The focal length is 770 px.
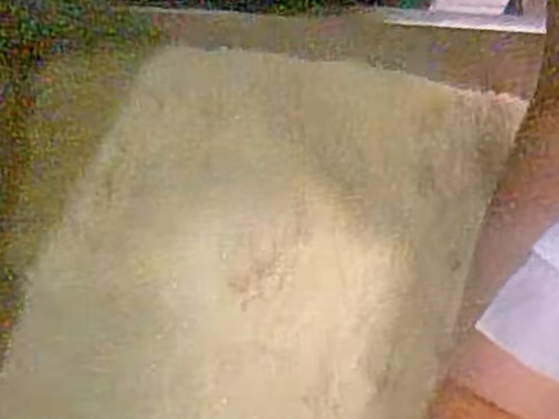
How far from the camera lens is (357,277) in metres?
0.550

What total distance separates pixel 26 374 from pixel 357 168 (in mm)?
277

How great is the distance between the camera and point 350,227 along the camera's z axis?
0.560 metres

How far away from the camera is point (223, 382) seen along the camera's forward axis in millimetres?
519

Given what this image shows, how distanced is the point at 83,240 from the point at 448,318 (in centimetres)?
26.6

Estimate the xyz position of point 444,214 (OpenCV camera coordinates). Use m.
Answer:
(0.117, 0.004, 0.575)

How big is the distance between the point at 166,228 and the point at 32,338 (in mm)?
122

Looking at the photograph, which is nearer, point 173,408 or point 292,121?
point 173,408

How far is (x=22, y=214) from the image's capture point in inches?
21.72

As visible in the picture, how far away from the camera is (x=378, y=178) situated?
0.578 meters

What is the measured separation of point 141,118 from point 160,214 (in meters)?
0.073

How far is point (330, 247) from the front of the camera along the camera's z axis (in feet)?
1.806

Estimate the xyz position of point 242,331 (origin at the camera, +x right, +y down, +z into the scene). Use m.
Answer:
(-0.027, 0.083, 0.531)

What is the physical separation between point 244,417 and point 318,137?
0.676 feet

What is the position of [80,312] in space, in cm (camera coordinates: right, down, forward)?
(-14.4, 7.3, 54.1)

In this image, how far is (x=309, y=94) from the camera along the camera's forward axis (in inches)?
22.71

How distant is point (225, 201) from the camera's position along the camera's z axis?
1.831 feet

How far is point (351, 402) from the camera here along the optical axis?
0.514 metres

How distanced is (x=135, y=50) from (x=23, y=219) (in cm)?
15.0
